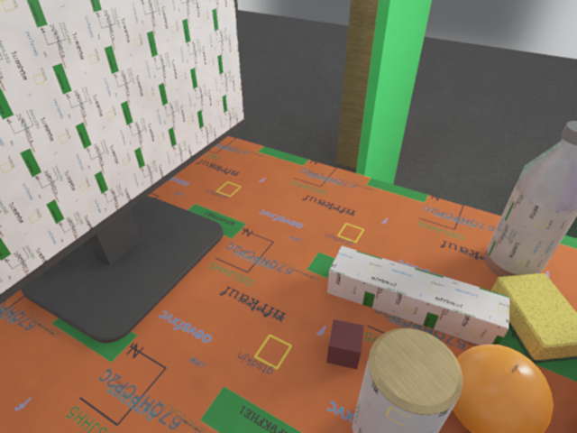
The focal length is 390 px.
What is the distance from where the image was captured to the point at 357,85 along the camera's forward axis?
2.023 m

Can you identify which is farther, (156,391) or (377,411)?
(156,391)

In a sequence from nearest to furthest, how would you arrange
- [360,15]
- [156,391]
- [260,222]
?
[156,391], [260,222], [360,15]

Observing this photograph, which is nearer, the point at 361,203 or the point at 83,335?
the point at 83,335

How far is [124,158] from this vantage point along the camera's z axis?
46.0 centimetres

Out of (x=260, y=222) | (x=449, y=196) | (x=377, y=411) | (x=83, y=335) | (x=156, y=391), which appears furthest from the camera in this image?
(x=449, y=196)

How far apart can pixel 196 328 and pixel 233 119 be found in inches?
13.34

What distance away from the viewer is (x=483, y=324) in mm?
408

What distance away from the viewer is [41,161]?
1.221 ft

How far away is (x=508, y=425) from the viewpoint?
31.2 cm

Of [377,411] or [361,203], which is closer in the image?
[377,411]

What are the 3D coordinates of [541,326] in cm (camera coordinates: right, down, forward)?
(26.3, 11.4, 40.9)

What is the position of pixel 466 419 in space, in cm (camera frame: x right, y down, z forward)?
(15.1, 17.2, 33.4)

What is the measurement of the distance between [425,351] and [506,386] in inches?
3.49

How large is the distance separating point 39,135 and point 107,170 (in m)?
0.088

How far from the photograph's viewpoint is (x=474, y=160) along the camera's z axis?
2406 mm

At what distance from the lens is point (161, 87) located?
47.6cm

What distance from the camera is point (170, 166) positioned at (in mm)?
534

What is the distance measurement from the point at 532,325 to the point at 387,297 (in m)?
0.148

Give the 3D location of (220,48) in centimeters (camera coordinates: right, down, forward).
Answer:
(-9.5, -23.4, 54.8)

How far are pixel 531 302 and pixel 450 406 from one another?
234 millimetres

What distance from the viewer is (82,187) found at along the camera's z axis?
421 millimetres

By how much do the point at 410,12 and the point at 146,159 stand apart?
1.147 metres
